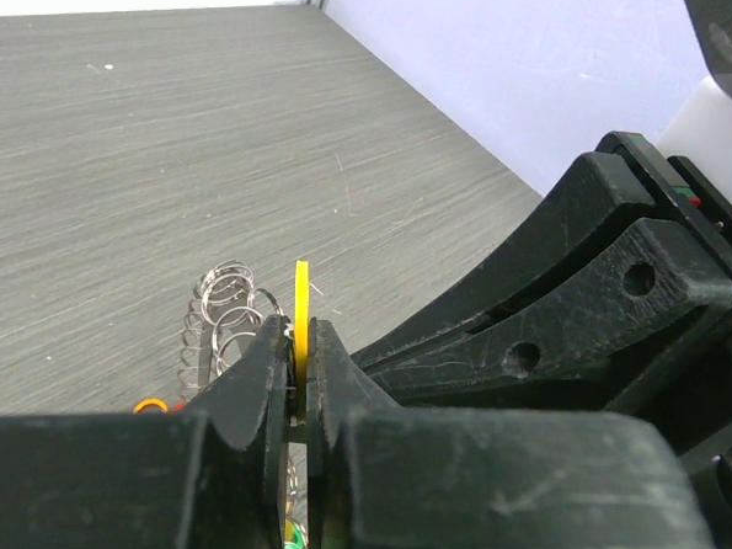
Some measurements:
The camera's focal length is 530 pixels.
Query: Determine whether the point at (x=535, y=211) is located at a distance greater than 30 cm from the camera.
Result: No.
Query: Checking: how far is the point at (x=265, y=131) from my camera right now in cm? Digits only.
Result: 55.6
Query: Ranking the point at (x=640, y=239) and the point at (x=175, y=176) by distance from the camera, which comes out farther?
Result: point at (x=175, y=176)
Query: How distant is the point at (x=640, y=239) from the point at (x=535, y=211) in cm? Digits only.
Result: 3.2
